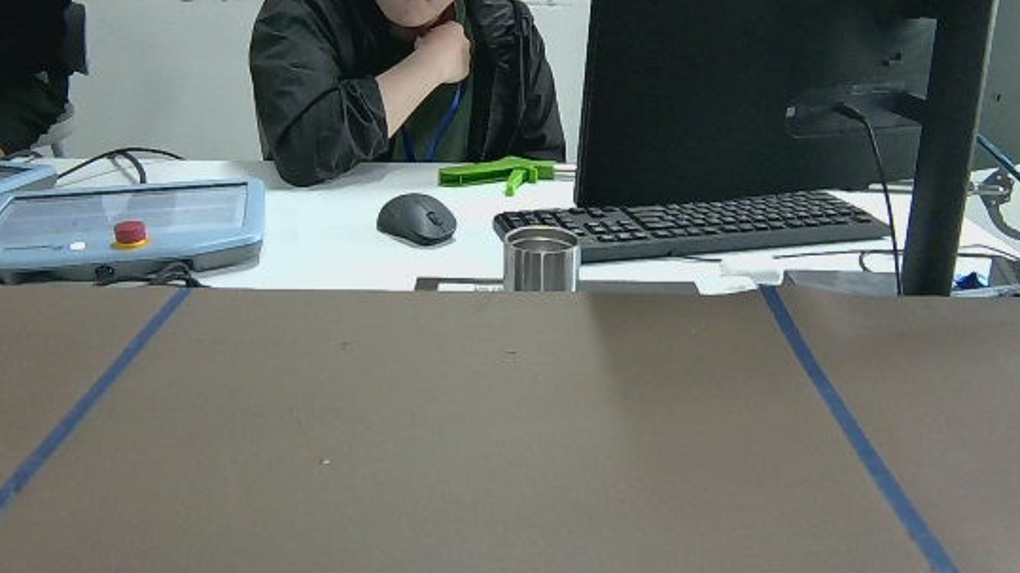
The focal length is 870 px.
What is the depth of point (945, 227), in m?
0.675
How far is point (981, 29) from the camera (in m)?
0.630
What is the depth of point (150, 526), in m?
0.369
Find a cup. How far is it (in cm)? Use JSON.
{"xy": [538, 252], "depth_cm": 63.1}
